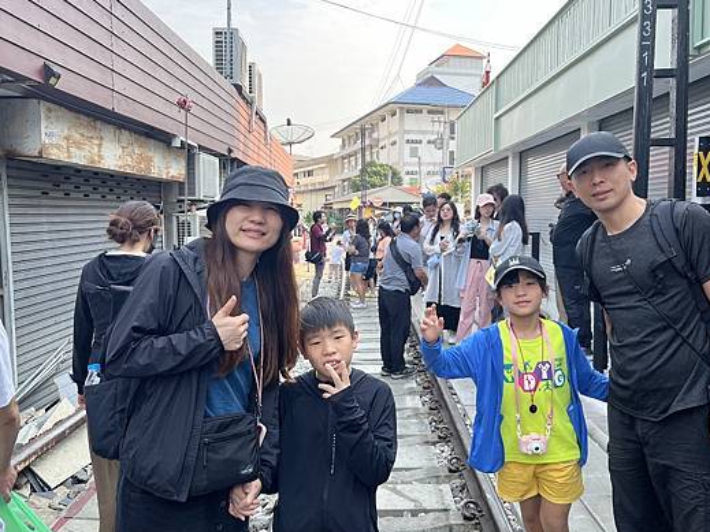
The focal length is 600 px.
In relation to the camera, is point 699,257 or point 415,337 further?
point 415,337

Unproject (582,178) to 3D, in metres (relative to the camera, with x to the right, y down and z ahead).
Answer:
(0.90, -0.35, 2.38)

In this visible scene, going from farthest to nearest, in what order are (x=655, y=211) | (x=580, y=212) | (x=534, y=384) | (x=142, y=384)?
(x=580, y=212) > (x=534, y=384) > (x=655, y=211) > (x=142, y=384)

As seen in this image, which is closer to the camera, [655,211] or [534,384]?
[655,211]

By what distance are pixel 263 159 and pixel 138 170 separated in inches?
467

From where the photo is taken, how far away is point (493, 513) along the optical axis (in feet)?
11.6

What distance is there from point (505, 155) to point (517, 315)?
15207 mm

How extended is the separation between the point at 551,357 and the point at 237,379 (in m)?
1.47

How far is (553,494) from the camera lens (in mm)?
2676

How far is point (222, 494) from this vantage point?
1.99 m

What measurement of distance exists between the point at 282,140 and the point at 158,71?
1702cm

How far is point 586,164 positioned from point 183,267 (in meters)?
1.57

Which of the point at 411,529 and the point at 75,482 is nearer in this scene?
the point at 411,529

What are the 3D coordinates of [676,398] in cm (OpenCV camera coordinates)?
(117, 48, 219)

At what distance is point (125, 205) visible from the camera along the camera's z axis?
3.41 meters

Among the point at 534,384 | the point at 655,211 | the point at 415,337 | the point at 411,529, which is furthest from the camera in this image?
the point at 415,337

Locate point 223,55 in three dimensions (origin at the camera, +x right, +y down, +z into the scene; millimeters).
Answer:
(-3388, -5441, 15659)

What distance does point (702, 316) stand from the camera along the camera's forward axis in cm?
219

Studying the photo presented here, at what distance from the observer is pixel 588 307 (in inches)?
228

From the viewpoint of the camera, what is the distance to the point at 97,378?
285 centimetres

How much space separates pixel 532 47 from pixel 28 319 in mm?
11381

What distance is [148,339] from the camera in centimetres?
185

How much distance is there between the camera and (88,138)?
6.62 metres
